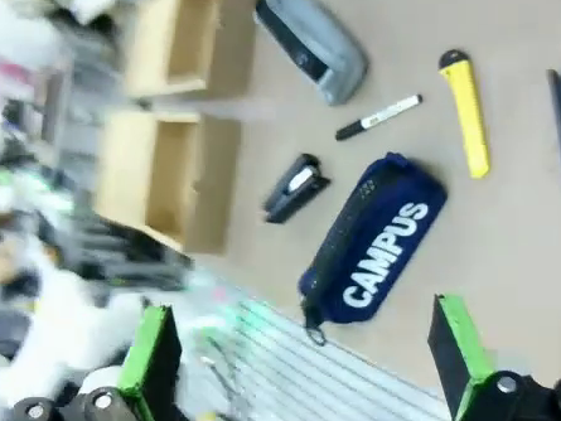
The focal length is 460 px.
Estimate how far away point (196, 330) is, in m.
1.006
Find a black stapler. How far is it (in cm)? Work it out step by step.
Position in the image: (303, 182)
Edge pixels: (264, 219), (320, 164)
Size in the image = √((320 − 264)² + (219 − 164)²) = 78 px
Real size ≈ 11.6 cm
Depth = focal length × real size ÷ size in the image = 460 × 11.6 ÷ 78 = 68.4 cm
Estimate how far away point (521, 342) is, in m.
0.397
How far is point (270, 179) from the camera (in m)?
0.735
